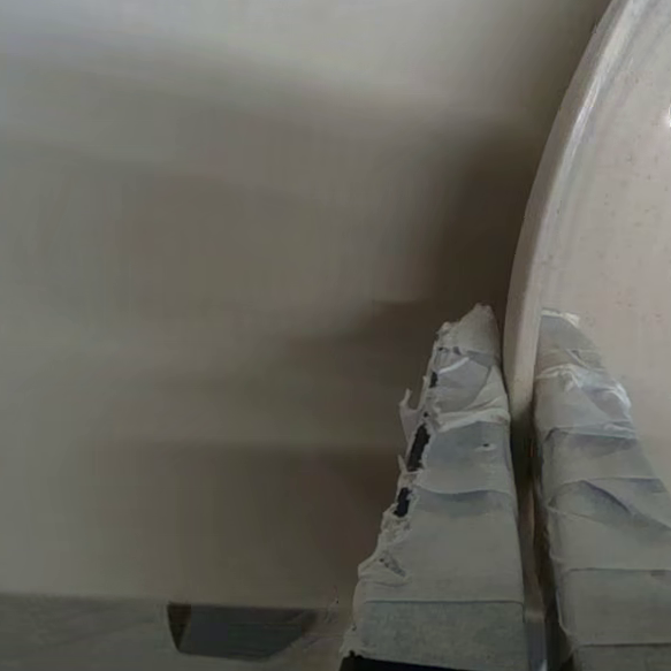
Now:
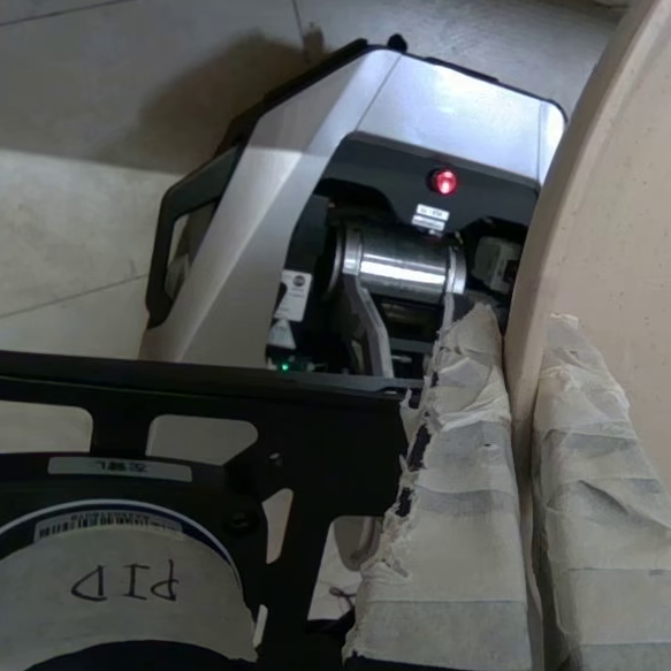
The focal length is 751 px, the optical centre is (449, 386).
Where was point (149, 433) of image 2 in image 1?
out of view
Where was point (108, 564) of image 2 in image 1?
out of view
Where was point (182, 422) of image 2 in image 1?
out of view
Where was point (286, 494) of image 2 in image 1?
out of view
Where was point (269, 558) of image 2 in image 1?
out of view
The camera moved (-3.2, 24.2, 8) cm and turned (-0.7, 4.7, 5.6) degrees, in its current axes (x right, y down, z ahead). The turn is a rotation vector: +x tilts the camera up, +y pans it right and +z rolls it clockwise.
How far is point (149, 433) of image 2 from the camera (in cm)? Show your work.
Match in image 1: out of view, so can't triangulate
Depth by eye ≈ 23.0 cm
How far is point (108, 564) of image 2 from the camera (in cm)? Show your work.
Match in image 1: out of view, so can't triangulate
Depth by eye ≈ 18.6 cm
